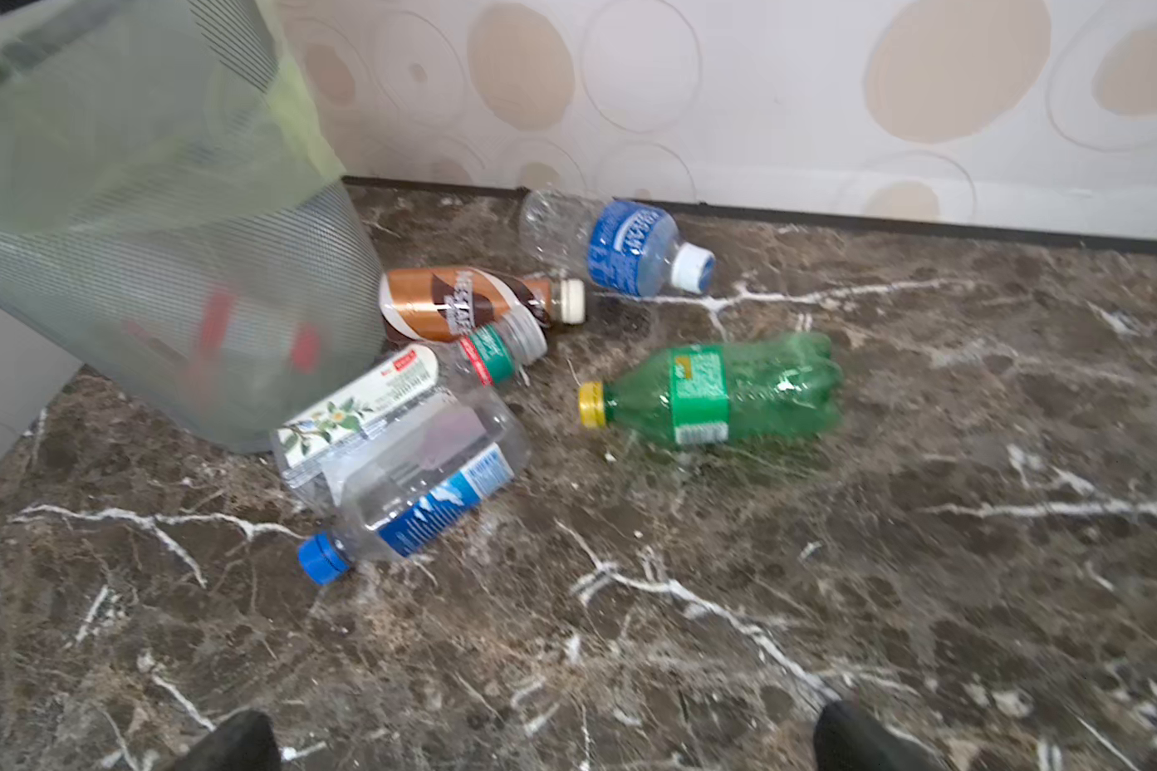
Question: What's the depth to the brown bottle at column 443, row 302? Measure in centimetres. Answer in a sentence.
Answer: Measured from the camera, the brown bottle at column 443, row 302 is 43.4 cm away.

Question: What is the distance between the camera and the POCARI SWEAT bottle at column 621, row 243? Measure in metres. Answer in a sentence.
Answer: Measured from the camera, the POCARI SWEAT bottle at column 621, row 243 is 0.420 m away.

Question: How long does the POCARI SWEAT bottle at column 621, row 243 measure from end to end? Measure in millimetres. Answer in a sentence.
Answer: Along its longest axis, the POCARI SWEAT bottle at column 621, row 243 measures 163 mm.

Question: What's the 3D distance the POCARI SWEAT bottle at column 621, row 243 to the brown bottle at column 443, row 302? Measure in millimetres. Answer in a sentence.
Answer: The real-world distance between the POCARI SWEAT bottle at column 621, row 243 and the brown bottle at column 443, row 302 is approximately 142 mm.

